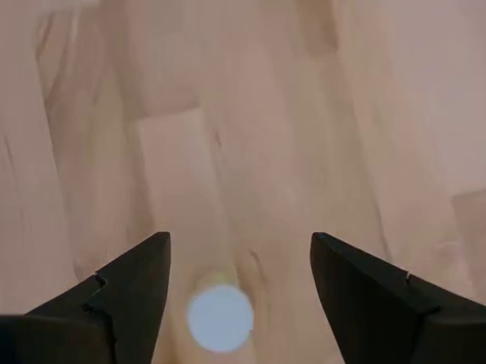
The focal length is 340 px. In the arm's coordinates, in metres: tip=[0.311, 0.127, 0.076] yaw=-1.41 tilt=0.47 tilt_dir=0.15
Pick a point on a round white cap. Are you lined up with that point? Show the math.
Round white cap: at (221, 316)
Where the gripper would land: (230, 236)
Offset right in the picture ≈ -0.008 m
Offset up in the picture ≈ -0.030 m
Picture right, in the arm's axes = (cos(yaw), sin(yaw)) = (cos(-1.41), sin(-1.41)) = (0.160, -0.987)
Picture up, in the arm's axes = (-sin(yaw), cos(yaw)) = (0.987, 0.160)
Move = offset right × picture right + offset up × picture up = -0.008 × (0.160, -0.987) + (-0.030) × (0.987, 0.160) = (-0.031, 0.003) m
Target = tip + move = (0.311, 0.127) + (-0.031, 0.003) = (0.280, 0.130) m
Distance to move = √((-0.031)² + 0.003²) = 0.031 m
Lined up (within 0.02 m)? 0.031 ≥ 0.02, so no
